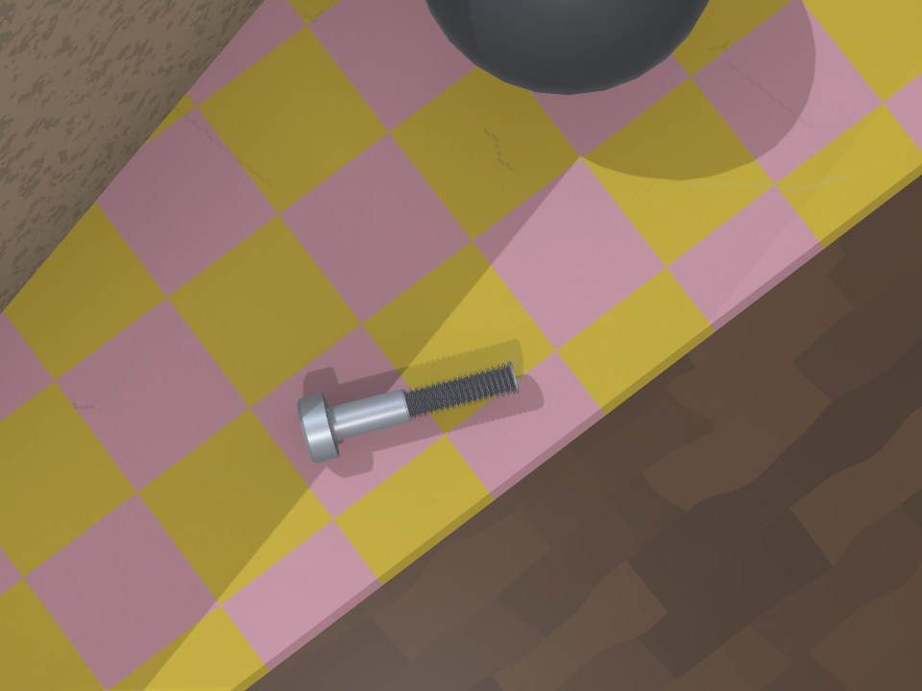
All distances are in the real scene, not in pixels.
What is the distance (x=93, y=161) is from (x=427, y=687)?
0.689 meters

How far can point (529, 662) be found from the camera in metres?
0.998

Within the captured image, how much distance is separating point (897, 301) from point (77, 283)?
737mm

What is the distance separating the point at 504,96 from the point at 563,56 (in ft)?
0.162

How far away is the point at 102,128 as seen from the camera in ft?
1.141

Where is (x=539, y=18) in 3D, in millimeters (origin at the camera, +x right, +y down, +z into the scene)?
(16, -66, 326)

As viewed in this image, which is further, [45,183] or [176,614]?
[176,614]

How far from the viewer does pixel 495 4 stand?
0.327 meters

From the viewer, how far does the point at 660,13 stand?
330 millimetres

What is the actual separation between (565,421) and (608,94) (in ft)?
0.255

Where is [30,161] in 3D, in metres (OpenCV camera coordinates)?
(-0.086, -0.037, 0.325)

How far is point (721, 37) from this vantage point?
15.04 inches

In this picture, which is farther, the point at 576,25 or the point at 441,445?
the point at 441,445

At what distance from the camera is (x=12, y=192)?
0.329 m

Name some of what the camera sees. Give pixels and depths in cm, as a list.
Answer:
- bolt (392, 408): 36.3 cm

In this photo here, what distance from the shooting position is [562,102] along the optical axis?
1.249ft

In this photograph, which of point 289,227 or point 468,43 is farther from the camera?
point 289,227

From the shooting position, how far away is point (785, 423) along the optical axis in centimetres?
101.1
